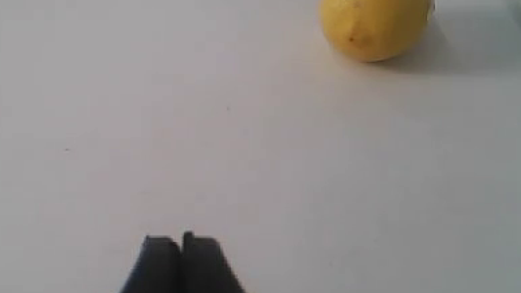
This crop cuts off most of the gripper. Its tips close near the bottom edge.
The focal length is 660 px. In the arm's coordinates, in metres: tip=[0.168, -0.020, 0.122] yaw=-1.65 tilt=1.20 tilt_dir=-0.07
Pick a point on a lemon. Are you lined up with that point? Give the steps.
Lemon: at (376, 6)
Spot straight below the gripper: below the picture
Gap right in the picture ≈ 0.101 m
Gap up in the picture ≈ 0.218 m
Picture right, in the arm's axes = (cos(yaw), sin(yaw)) = (cos(-1.65), sin(-1.65)) = (-0.079, -0.997)
Picture up, in the arm's axes = (-sin(yaw), cos(yaw)) = (0.997, -0.079)
Move = gap right × picture right + gap up × picture up = 0.101 × (-0.079, -0.997) + 0.218 × (0.997, -0.079) = (0.209, -0.118) m
Target = tip + move = (0.168, -0.020) + (0.209, -0.118) = (0.377, -0.138) m
Distance to move = √(0.209² + (-0.118)²) = 0.240 m
Lined up (within 0.02 m)? 0.240 ≥ 0.02, so no
